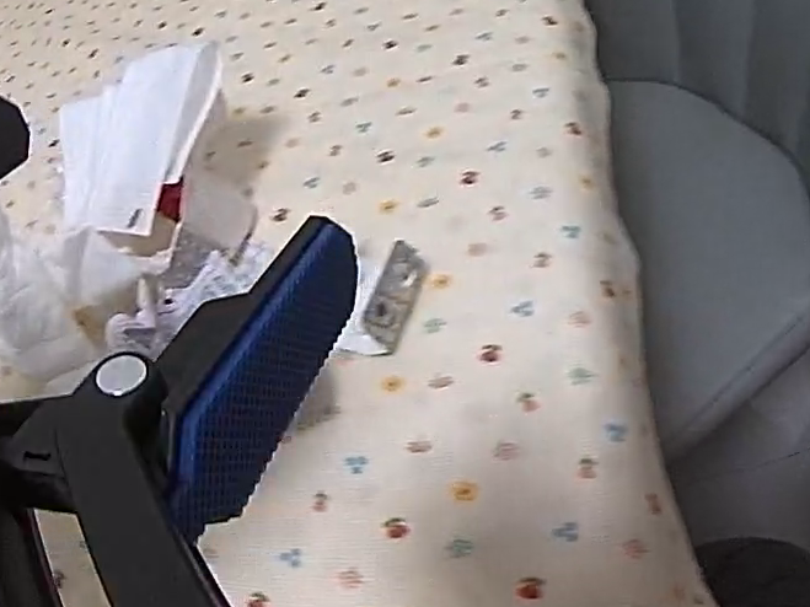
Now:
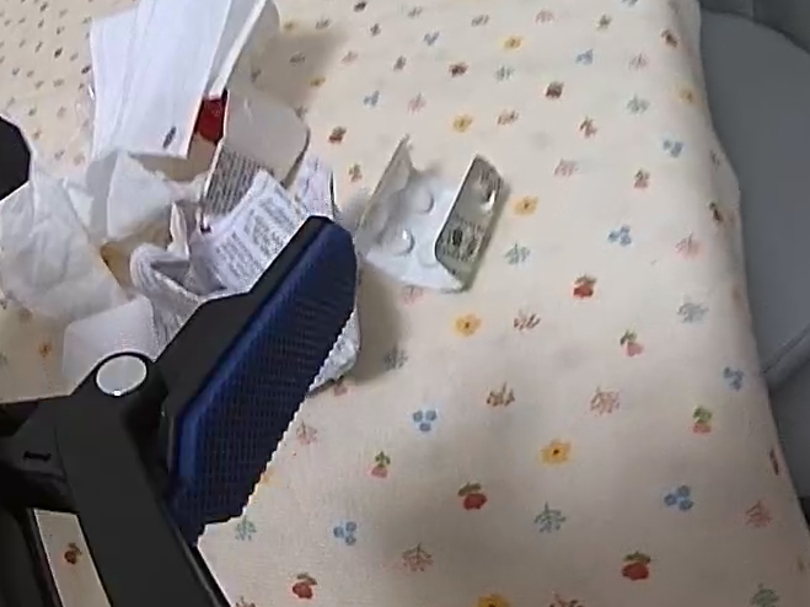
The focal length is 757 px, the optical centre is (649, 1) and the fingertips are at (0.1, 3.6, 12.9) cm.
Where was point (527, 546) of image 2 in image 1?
[441, 569]
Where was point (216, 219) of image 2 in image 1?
[177, 292]
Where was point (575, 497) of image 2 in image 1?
[481, 529]
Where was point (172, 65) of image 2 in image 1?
[134, 152]
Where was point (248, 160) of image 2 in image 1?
[203, 239]
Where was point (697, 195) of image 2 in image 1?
[590, 274]
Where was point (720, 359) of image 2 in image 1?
[605, 416]
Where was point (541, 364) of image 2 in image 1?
[454, 418]
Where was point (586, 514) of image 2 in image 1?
[489, 544]
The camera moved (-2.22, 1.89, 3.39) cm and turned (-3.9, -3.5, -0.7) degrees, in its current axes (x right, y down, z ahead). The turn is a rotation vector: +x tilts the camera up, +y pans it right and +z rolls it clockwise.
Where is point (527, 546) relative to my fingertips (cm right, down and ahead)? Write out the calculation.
Match in image 1: (441, 569)
Lens distortion: too large to triangulate
Depth by eye ≈ 15.2 cm
Right of the camera ≈ -3.1 cm
Down from the camera ≈ 13.7 cm
From the fingertips = (right, down, depth) - fingertips = (-3.1, 13.7, 15.2) - (0.1, 3.6, 12.9) = (-3.2, 10.1, 2.3) cm
Is that point where the fingertips would close? no
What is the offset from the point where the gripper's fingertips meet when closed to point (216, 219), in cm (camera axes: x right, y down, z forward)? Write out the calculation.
Match in image 1: (177, 292)
Lens distortion: too large to triangulate
Depth by eye ≈ 20.3 cm
Right of the camera ≈ -13.6 cm
Down from the camera ≈ 6.9 cm
From the fingertips = (right, down, depth) - fingertips = (-13.6, 6.9, 20.3) - (0.1, 3.6, 12.9) = (-13.7, 3.3, 7.4) cm
Is that point where the fingertips would close? no
